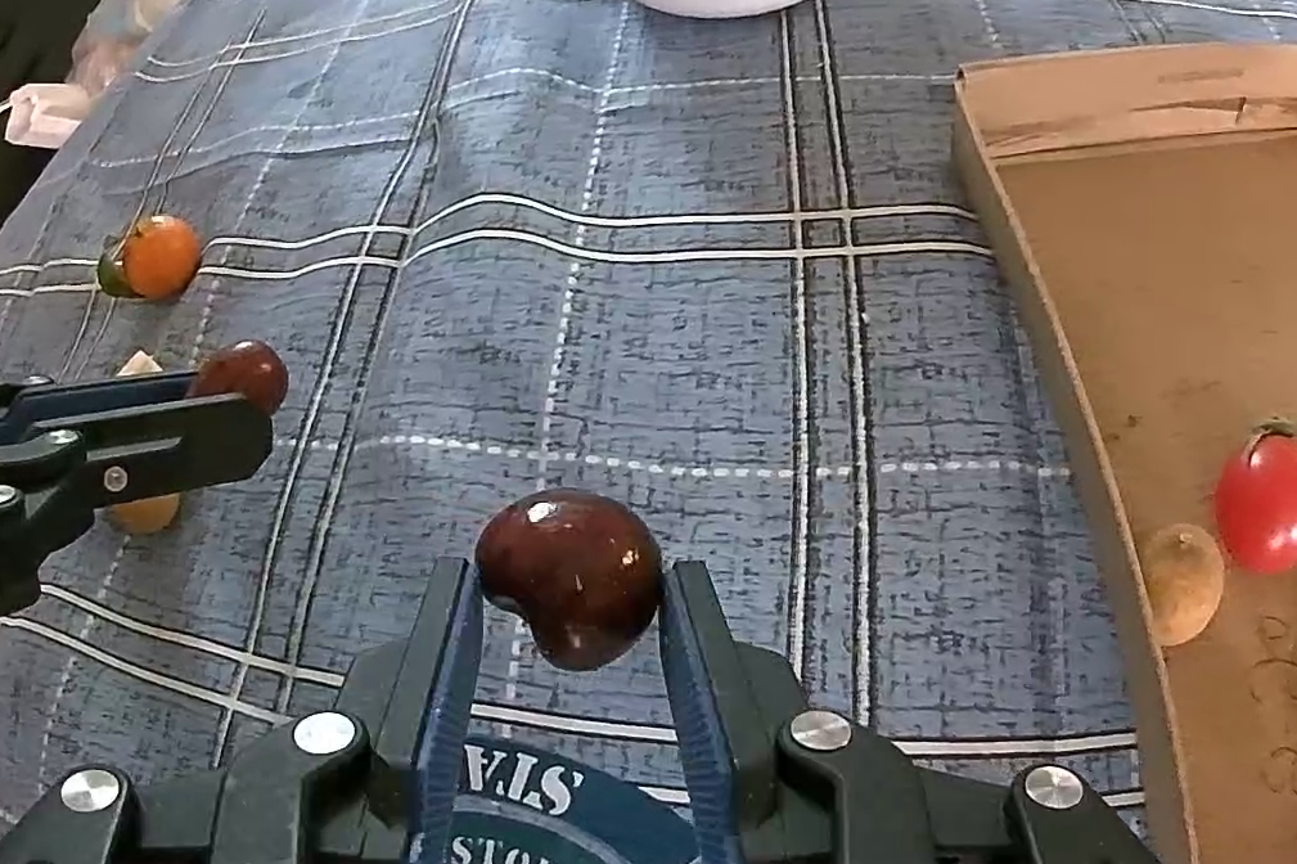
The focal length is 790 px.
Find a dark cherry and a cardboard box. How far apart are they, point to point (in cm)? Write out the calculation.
Dark cherry: at (568, 559), depth ≈ 11.7 cm
Cardboard box: at (1233, 241), depth ≈ 18.6 cm
Gap in the image plane ≈ 22.9 cm
Depth gap = 18.6 - 11.7 = 6.9 cm
Straight-line distance = sqrt(gap in the image plane^2 + depth gap^2) = sqrt(22.9^2 + 6.9^2) = 23.9 cm
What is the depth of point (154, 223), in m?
0.291
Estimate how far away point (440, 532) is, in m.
0.212
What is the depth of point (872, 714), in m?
0.159
